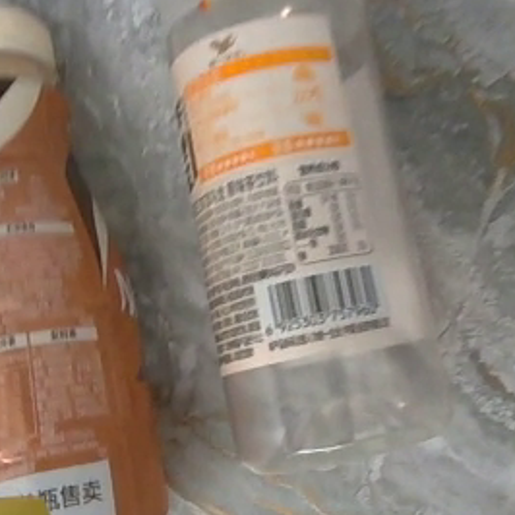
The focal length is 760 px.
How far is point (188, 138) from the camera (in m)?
0.20
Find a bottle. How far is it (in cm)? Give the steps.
Pixel: (316, 283)
Endpoints: (191, 190), (388, 146)
Apparent size = √((388 − 191)² + (190 − 146)²) = 202 px
Real size ≈ 5.1 cm
Distance from the camera = focal length × real size / apparent size = 760 × 5.1 / 202 = 19.2 cm
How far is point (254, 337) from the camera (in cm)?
17.8
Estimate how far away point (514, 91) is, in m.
0.24
